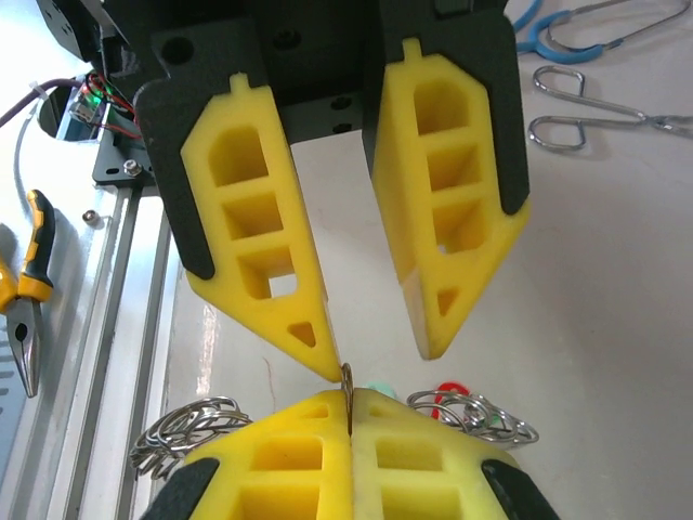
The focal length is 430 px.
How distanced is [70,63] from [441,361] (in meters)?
0.448

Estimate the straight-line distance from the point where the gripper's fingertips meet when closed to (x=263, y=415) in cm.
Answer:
18.4

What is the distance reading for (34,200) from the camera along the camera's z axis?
1.039 ft

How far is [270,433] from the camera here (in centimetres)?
7.1

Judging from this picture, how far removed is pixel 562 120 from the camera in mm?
365

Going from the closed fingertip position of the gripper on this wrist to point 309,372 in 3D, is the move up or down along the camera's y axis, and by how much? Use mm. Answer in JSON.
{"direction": "down", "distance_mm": 38}

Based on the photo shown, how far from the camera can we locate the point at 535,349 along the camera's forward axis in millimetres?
276

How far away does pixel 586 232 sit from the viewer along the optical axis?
1.035 ft

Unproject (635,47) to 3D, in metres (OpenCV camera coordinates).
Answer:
(0.283, -0.207, 0.410)

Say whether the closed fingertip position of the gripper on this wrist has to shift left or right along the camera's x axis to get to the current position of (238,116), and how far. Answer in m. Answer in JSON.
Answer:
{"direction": "left", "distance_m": 0.022}

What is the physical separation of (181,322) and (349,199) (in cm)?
15.2

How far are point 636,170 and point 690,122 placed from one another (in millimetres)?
78

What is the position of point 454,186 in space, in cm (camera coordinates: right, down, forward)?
(2.5, -1.7, 9.9)

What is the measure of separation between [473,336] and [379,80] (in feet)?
0.730

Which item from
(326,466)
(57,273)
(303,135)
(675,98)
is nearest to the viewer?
(326,466)

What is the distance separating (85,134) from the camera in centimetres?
37.6

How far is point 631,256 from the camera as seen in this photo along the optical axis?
306 millimetres

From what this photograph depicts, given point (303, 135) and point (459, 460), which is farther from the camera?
point (303, 135)

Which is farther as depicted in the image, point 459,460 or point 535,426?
point 535,426

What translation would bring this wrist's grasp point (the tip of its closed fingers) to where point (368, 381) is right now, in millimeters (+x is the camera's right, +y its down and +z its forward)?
(14, 43, 174)

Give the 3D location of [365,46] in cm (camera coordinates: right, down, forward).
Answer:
(0.5, -5.2, 10.3)

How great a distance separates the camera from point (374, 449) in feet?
0.218

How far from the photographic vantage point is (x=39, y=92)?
392mm

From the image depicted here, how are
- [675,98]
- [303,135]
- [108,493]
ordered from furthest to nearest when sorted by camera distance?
[675,98] > [108,493] > [303,135]

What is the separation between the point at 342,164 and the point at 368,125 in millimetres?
231

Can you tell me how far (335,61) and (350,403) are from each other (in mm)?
83

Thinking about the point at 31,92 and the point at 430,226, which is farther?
the point at 31,92
